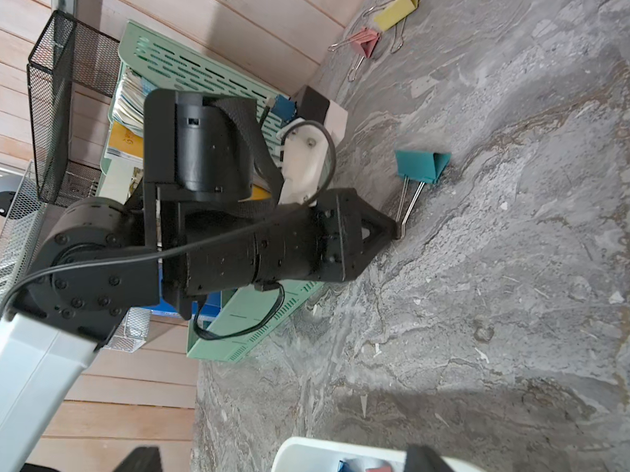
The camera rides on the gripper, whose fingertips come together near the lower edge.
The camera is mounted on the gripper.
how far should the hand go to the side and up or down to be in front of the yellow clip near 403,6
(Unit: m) right 0.123, then up 0.145
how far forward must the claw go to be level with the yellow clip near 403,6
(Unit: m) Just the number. 0.398
